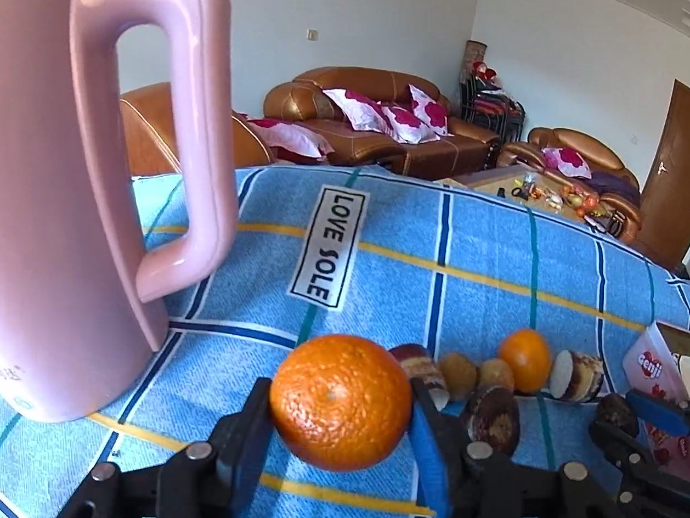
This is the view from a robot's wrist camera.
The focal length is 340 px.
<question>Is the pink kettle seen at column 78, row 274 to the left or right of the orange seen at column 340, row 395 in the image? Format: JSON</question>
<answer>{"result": "left"}</answer>
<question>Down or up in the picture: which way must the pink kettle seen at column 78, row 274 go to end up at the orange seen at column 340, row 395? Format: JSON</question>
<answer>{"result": "down"}</answer>
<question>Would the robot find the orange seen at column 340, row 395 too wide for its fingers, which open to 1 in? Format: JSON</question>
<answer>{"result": true}</answer>
